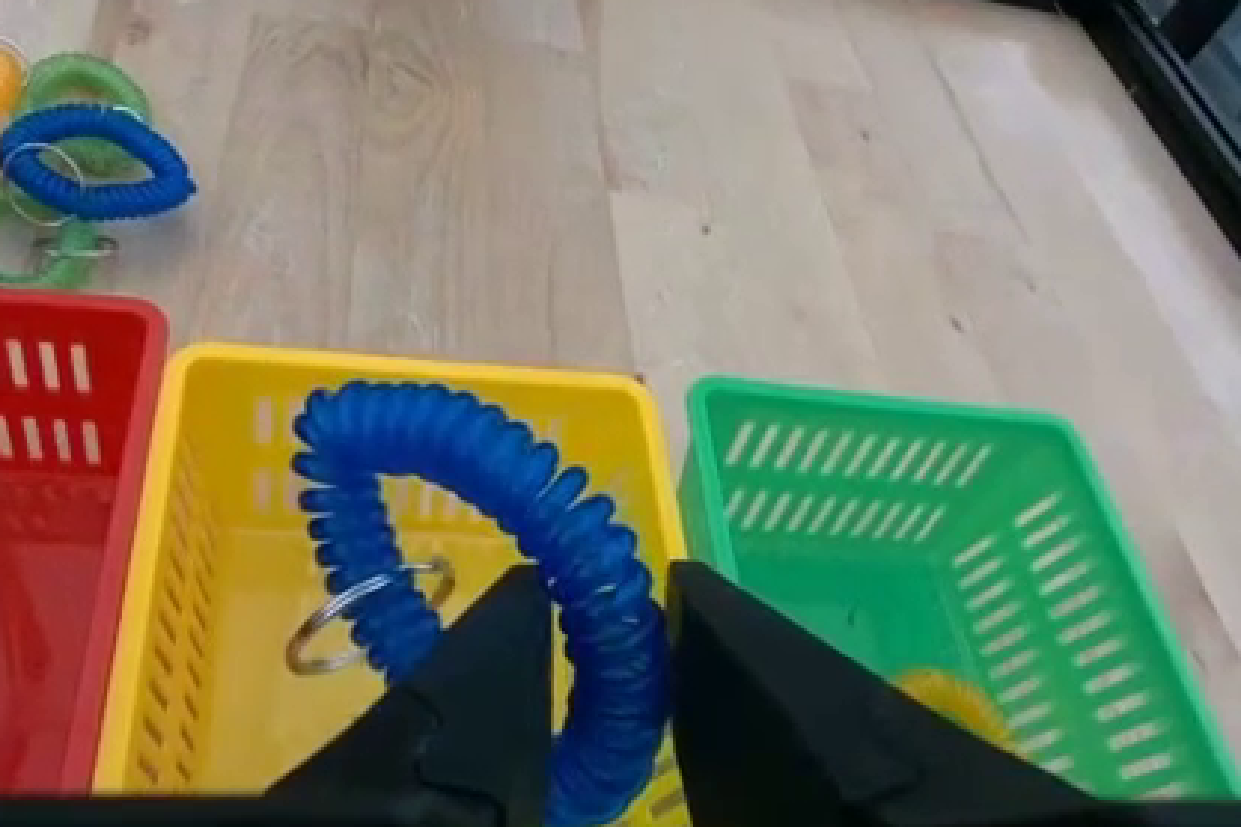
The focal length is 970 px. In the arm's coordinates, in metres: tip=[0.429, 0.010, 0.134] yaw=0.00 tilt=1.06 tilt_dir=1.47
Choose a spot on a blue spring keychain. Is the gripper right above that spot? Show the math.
Blue spring keychain: at (379, 429)
Going straight down, the gripper lands at: (605, 603)
Offset right in the picture: about -0.027 m
Offset up in the picture: about 0.016 m
Picture right, in the arm's axes = (cos(yaw), sin(yaw)) = (cos(0.00), sin(0.00)) = (1.000, 0.000)
Picture up, in the arm's axes = (-sin(yaw), cos(yaw)) = (0.000, 1.000)
Move = offset right * picture right + offset up * picture up = -0.027 * (1.000, 0.000) + 0.016 * (0.000, 1.000) = (-0.027, 0.016) m
Goal = tip + move = (0.429, 0.010) + (-0.027, 0.016) = (0.402, 0.026) m
Length of the move = sqrt((-0.027)^2 + 0.016^2) = 0.031 m
Lined up (within 0.02 m)? 0.031 >= 0.02, so no
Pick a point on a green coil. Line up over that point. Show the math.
Green coil: at (69, 75)
Going straight down, the gripper lands at: (605, 603)
Offset right in the picture: about -0.144 m
Offset up in the picture: about 0.244 m
Picture right, in the arm's axes = (cos(yaw), sin(yaw)) = (cos(0.00), sin(0.00)) = (1.000, 0.000)
Picture up, in the arm's axes = (-sin(yaw), cos(yaw)) = (0.000, 1.000)
Move = offset right * picture right + offset up * picture up = -0.144 * (1.000, 0.000) + 0.244 * (0.000, 1.000) = (-0.144, 0.244) m
Goal = tip + move = (0.429, 0.010) + (-0.144, 0.244) = (0.285, 0.254) m
Length of the move = sqrt((-0.144)^2 + 0.244^2) = 0.283 m
Already lined up (within 0.02 m)? 0.283 >= 0.02, so no
